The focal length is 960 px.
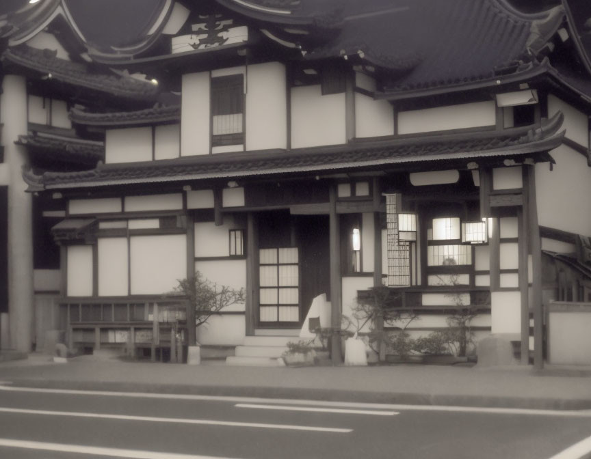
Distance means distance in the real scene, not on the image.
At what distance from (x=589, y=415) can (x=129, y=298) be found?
40.3 feet

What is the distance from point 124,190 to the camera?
23.0 m

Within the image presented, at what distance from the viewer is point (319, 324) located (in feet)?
68.1

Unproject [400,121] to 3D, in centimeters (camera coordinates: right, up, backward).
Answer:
(224, 229, -2055)

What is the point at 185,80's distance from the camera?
22.7 metres

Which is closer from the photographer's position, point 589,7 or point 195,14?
point 195,14

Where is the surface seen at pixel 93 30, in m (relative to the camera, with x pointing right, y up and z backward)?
(-6.37, 6.28, -30.41)

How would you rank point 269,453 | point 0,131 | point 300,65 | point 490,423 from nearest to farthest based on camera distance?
1. point 269,453
2. point 490,423
3. point 300,65
4. point 0,131

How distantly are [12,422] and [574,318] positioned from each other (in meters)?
10.1

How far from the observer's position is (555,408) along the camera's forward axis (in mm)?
13414

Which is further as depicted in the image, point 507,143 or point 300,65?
point 300,65

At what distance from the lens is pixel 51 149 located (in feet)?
85.8

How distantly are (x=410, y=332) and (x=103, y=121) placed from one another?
931 cm

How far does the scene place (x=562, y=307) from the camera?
17.6 m

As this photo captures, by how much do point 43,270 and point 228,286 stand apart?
7.11m

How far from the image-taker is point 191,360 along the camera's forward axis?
2098cm

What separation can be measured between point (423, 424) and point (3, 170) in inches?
686

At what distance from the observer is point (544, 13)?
20000 millimetres

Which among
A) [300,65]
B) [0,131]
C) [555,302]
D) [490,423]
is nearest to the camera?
[490,423]

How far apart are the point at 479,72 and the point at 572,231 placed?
4611mm

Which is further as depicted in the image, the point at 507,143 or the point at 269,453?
the point at 507,143

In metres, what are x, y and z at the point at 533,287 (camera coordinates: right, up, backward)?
(4.48, -1.09, -18.19)

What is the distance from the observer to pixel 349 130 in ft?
67.7
